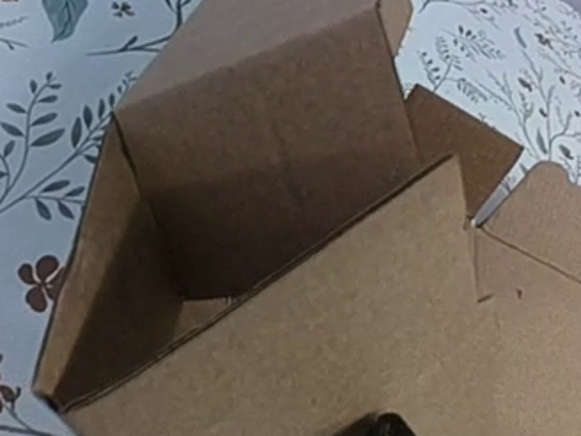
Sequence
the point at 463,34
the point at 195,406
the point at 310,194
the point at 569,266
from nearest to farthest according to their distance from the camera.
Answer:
1. the point at 195,406
2. the point at 310,194
3. the point at 569,266
4. the point at 463,34

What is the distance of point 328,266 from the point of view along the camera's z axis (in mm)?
84

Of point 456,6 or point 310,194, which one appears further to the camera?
point 456,6

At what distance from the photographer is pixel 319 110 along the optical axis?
98 mm

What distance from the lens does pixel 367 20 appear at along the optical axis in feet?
0.293

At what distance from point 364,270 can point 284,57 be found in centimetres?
3.7

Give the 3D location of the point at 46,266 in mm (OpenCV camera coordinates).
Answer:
(-68, 15, 160)

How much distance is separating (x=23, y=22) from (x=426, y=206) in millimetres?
184

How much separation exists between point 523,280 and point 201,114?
184 millimetres

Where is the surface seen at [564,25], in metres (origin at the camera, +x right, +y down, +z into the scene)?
(0.249, -0.165, 0.486)

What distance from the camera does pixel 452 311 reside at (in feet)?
0.344

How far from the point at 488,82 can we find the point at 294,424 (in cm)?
30.3

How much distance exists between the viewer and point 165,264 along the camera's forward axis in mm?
119

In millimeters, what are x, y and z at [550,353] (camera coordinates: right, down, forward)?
(102, 56, 221)

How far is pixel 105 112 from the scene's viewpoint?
20.1 cm

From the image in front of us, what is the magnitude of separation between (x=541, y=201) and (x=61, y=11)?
239 millimetres

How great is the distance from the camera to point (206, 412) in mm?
79

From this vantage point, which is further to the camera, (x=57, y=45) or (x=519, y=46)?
(x=519, y=46)

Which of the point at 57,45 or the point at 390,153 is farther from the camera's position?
the point at 57,45

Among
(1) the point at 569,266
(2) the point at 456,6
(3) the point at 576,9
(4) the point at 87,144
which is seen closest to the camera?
(4) the point at 87,144

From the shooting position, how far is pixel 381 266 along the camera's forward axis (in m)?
0.090

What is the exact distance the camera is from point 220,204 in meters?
0.112

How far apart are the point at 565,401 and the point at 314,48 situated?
182 millimetres
